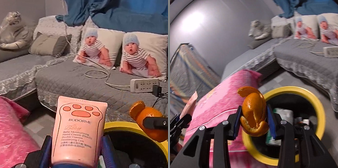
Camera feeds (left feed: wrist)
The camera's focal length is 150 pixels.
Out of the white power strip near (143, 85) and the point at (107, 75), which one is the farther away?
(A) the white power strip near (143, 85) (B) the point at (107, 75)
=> (B)
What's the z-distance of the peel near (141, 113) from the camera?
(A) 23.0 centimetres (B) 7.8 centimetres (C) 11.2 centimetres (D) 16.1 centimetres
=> (A)
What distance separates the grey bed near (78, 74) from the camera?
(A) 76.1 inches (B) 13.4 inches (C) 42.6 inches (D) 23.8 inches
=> (C)
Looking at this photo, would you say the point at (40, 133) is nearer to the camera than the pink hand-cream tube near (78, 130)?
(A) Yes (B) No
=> (B)
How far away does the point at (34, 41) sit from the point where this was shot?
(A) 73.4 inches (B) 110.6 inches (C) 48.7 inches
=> (A)
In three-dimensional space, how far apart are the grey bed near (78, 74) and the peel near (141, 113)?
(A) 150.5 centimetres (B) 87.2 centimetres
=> (B)
